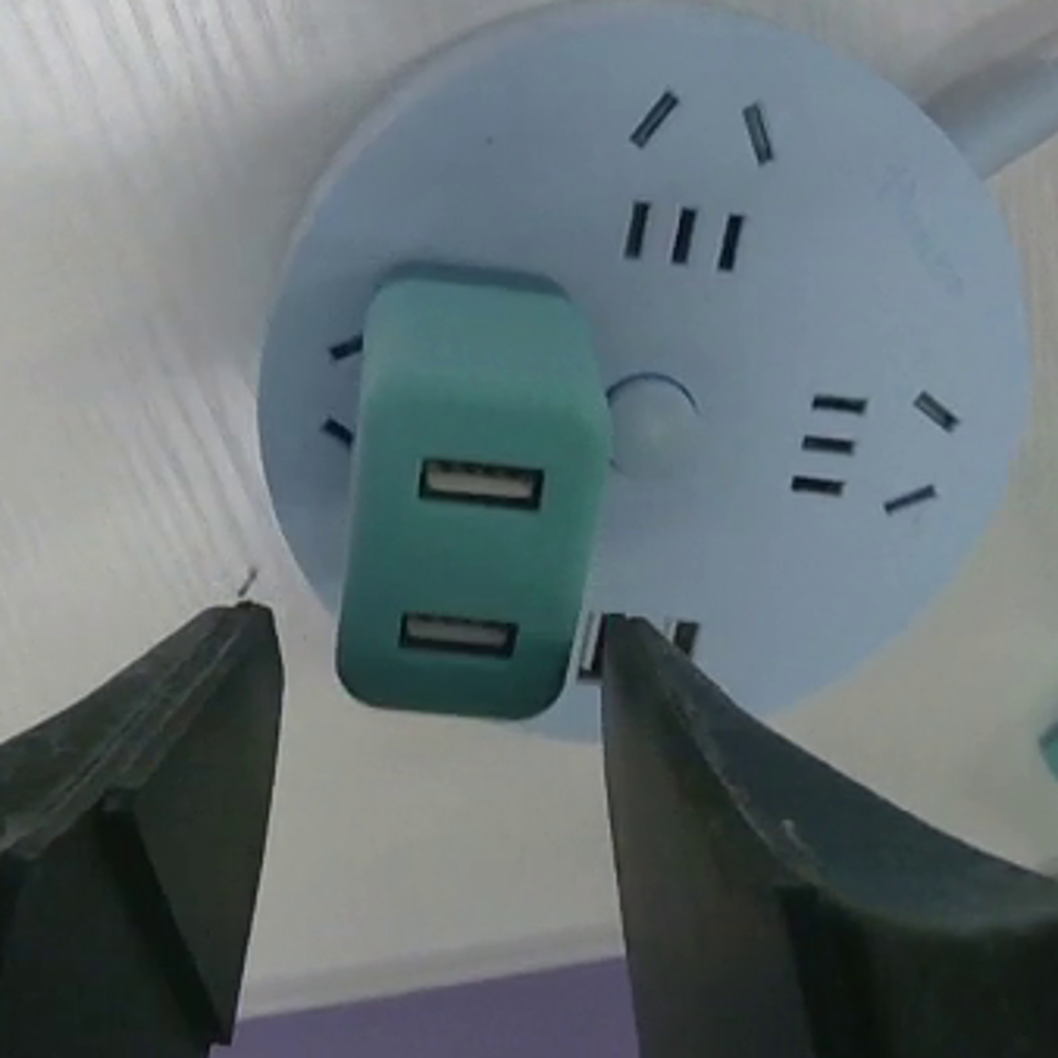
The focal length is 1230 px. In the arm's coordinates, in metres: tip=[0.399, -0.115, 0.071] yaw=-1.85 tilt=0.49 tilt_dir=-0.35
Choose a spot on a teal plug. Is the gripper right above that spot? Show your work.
Teal plug: pixel (480, 446)
Going straight down, the gripper lands at: (433, 629)
Offset right in the picture ≈ 0.005 m
Offset up in the picture ≈ 0.029 m
Picture right, in the arm's axes = (cos(yaw), sin(yaw)) = (cos(-1.85), sin(-1.85)) = (-0.276, -0.961)
Picture up, in the arm's axes = (-sin(yaw), cos(yaw)) = (0.961, -0.276)
Move = offset right × picture right + offset up × picture up = 0.005 × (-0.276, -0.961) + 0.029 × (0.961, -0.276) = (0.026, -0.013) m
New position = tip + move = (0.399, -0.115) + (0.026, -0.013) = (0.425, -0.128) m
Distance to move = √(0.026² + (-0.013)²) = 0.029 m
Lined up (within 0.02 m)? 0.029 ≥ 0.02, so no
